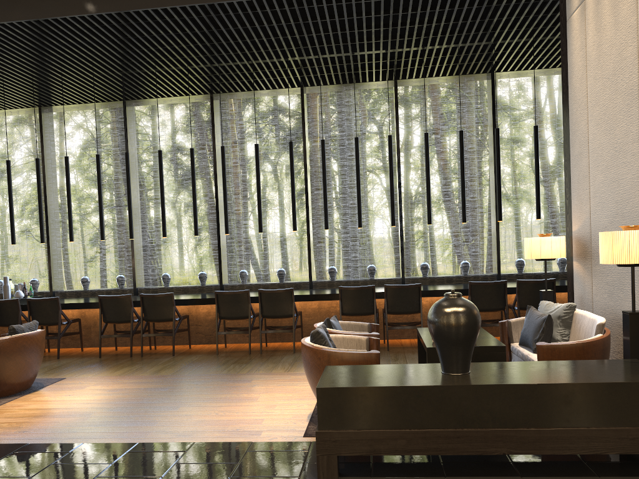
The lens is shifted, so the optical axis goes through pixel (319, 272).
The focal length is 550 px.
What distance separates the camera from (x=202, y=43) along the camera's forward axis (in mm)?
6994

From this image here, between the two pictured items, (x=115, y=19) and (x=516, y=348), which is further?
(x=115, y=19)

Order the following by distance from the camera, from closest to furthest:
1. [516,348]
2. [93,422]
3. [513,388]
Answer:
[513,388] → [93,422] → [516,348]

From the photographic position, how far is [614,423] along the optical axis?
290 centimetres

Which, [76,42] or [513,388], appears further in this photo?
[76,42]

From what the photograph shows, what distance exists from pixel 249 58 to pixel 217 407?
5.54 m

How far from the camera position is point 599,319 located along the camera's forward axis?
412cm

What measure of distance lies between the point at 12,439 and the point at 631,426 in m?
4.07

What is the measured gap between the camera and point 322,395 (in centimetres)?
306

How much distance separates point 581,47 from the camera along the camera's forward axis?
4.96m

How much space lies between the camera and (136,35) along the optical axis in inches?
259

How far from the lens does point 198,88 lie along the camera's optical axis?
8.74 metres

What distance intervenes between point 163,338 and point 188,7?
14.7 feet

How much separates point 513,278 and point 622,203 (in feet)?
15.0

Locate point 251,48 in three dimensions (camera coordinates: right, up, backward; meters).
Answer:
(-0.91, 3.00, -7.41)

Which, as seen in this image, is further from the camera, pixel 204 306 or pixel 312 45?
pixel 204 306

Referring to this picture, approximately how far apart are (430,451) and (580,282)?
9.98 feet

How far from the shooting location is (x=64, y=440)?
13.0 feet

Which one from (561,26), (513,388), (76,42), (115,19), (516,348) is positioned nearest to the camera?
(513,388)

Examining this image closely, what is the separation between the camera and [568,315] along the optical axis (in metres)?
4.66

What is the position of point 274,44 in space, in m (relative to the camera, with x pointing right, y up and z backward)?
(-0.63, 3.16, -7.66)

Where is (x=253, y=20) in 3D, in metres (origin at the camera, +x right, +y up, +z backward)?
(-0.75, 2.86, -6.27)

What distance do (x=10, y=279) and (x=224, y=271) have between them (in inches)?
128
